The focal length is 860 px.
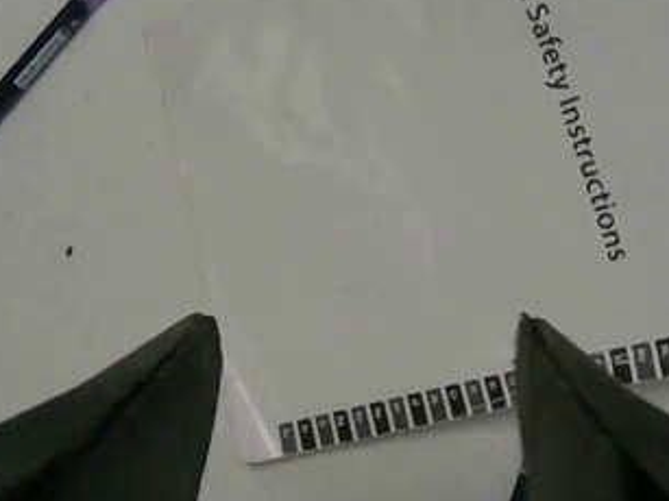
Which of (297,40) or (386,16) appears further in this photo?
(297,40)

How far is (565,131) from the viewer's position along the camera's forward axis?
10.46 inches

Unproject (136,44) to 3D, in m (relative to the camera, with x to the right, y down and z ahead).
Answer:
(-0.085, -0.089, 0.376)

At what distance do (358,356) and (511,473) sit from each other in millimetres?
72

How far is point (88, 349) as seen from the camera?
0.366 metres

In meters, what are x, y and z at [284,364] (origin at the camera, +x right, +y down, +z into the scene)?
(-0.019, 0.044, 0.336)

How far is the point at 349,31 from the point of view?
30.2 centimetres

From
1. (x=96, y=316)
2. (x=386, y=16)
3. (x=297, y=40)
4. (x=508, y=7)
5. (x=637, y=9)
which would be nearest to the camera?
(x=637, y=9)

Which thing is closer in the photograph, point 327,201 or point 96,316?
point 327,201

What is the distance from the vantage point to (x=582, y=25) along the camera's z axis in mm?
254

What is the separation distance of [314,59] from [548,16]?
91 millimetres

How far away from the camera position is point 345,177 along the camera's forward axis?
1.041 ft

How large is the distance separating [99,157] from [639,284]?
232 mm

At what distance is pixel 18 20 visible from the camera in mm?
393

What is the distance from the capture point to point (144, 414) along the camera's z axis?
4.70 inches

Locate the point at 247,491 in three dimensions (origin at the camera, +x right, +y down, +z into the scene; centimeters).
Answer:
(-3.4, 9.5, 34.1)

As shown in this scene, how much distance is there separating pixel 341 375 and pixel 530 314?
0.080m

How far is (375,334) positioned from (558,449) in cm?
19.5

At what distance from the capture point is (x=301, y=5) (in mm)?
311

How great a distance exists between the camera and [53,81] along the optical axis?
1.261ft

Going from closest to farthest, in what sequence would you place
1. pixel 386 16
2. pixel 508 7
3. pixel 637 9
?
pixel 637 9
pixel 508 7
pixel 386 16

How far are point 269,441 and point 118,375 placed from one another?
0.231m

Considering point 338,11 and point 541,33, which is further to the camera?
point 338,11
